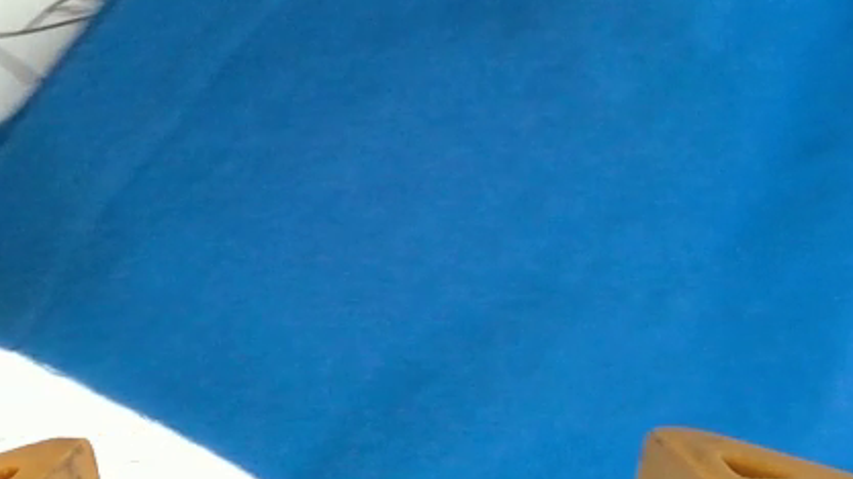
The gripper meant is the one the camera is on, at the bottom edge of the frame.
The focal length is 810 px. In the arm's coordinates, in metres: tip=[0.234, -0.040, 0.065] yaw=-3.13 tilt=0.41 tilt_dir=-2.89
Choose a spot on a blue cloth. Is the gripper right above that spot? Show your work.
Blue cloth: at (553, 111)
Going straight down, the gripper lands at: (241, 273)
Error right in the image ≈ 0.061 m
Error up in the image ≈ 0.023 m
Image right, in the arm's axes = (cos(yaw), sin(yaw)) = (cos(-3.13), sin(-3.13)) = (-1.000, -0.012)
Image up, in the arm's axes = (-sin(yaw), cos(yaw)) = (0.012, -1.000)
Move = error right * image right + error up * image up = 0.061 * (-1.000, -0.012) + 0.023 * (0.012, -1.000) = (-0.061, -0.024) m
New position = tip + move = (0.234, -0.040) + (-0.061, -0.024) = (0.173, -0.064) m
Length of the move = sqrt((-0.061)^2 + (-0.024)^2) = 0.066 m
Lined up (within 0.02 m)? 0.066 >= 0.02, so no
